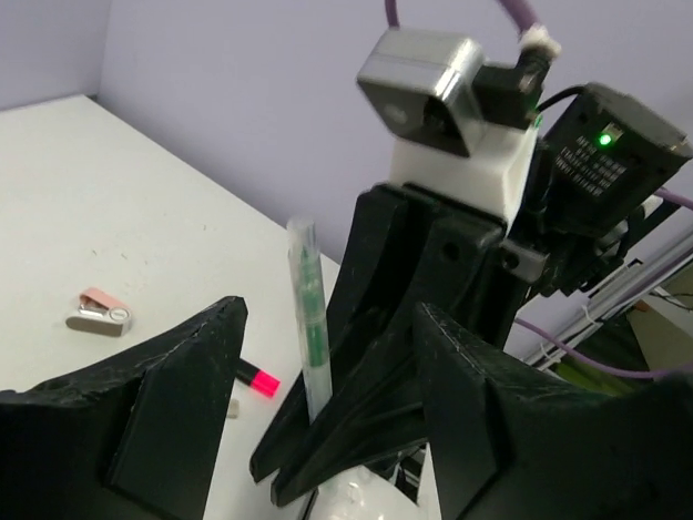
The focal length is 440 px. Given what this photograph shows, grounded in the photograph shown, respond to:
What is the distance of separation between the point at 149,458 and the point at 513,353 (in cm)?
87.5

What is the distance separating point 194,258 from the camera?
26.02 inches

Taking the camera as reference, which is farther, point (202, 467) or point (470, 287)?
point (470, 287)

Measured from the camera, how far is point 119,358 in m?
0.092

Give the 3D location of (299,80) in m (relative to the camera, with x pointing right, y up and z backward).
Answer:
(-0.077, 0.299, -0.723)

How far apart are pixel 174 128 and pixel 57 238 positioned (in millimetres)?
356

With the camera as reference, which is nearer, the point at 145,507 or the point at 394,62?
the point at 145,507

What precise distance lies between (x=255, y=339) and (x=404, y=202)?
0.483 m

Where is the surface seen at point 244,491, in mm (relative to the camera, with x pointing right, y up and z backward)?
(-109, -249, -462)

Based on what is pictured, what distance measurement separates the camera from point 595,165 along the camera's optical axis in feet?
0.637

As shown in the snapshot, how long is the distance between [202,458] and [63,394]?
0.052 metres

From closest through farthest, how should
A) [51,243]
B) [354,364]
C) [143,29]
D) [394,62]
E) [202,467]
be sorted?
[202,467] → [394,62] → [354,364] → [51,243] → [143,29]

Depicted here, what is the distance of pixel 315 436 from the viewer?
160 mm

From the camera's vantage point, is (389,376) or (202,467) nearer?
(202,467)

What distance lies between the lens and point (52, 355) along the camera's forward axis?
18.28 inches

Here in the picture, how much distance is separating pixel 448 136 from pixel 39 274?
1.812 ft

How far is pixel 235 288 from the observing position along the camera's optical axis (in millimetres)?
659

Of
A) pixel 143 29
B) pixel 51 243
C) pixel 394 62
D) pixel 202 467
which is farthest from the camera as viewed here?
pixel 143 29

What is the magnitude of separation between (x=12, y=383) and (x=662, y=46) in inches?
33.25

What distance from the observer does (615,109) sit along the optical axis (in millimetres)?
190

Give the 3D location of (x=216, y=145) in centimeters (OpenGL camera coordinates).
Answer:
(-24.8, 21.8, -82.8)

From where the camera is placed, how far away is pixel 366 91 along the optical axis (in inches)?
6.25

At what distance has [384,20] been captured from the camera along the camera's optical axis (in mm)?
643
